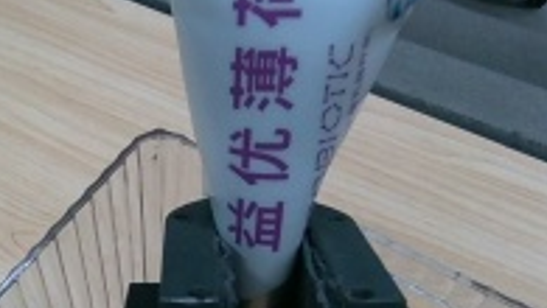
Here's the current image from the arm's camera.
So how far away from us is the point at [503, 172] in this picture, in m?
The point at [503, 172] sits about 0.328 m away.
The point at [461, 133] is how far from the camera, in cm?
Approximately 34.7 cm.
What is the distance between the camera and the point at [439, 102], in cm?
I'd say 136.9 cm.
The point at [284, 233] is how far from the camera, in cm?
8.7 cm or so.
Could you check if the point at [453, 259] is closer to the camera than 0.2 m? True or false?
False
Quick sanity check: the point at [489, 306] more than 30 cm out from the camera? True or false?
False
